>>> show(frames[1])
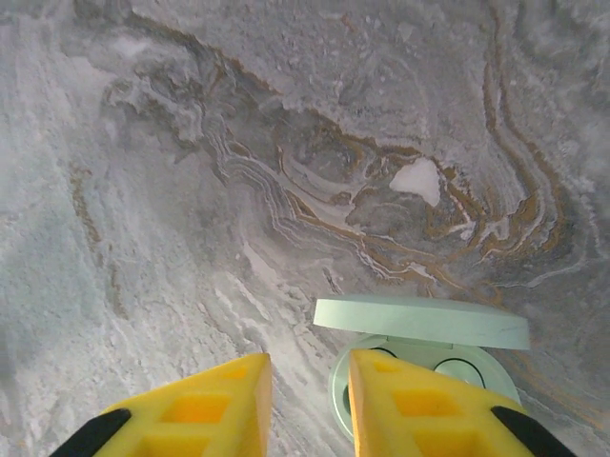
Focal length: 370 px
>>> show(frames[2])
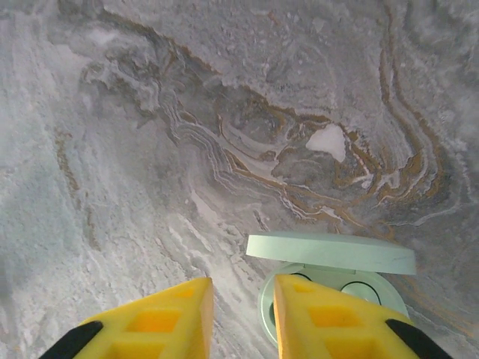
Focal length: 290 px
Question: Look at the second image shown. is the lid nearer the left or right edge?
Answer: right

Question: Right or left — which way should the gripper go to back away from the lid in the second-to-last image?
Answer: left

